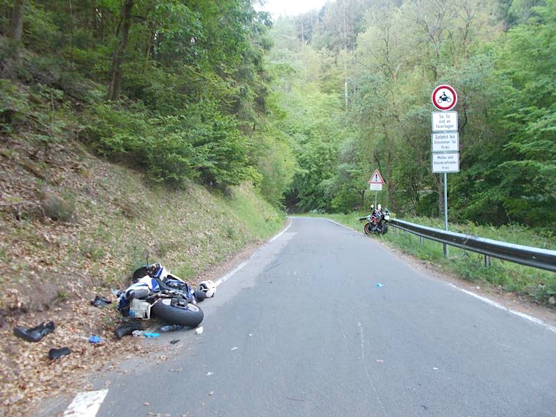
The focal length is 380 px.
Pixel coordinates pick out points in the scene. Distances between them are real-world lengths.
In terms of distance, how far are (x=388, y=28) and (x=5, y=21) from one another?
21.0 m

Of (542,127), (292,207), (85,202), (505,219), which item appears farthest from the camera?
(292,207)

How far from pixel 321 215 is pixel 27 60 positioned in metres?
42.8

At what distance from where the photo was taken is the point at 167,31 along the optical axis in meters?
10.4

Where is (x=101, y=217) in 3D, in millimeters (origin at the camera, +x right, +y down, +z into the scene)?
(-3612, 177, 7805)

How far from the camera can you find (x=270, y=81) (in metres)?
21.6

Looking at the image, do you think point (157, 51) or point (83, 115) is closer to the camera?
point (83, 115)

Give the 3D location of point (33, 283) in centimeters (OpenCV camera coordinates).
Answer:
(-316, 97, 494)

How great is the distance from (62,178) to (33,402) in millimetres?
5610

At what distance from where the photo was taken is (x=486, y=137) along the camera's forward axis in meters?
19.5

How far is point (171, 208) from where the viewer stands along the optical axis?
11516 millimetres

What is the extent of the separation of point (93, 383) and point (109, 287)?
283cm

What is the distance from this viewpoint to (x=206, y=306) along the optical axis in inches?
248

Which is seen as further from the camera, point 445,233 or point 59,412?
point 445,233

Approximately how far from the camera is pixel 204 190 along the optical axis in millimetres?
16078

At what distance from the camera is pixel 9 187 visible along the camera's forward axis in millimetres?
6418

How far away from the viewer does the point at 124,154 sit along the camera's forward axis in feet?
36.9

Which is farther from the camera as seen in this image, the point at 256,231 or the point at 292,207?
the point at 292,207

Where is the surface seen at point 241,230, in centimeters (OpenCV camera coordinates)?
(-152, 91, 1591)

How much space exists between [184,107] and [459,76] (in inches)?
542

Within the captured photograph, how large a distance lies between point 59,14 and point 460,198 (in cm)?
2079

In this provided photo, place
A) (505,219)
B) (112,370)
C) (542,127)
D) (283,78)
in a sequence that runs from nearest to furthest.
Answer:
(112,370)
(542,127)
(505,219)
(283,78)

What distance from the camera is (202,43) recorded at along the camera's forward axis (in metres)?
12.5
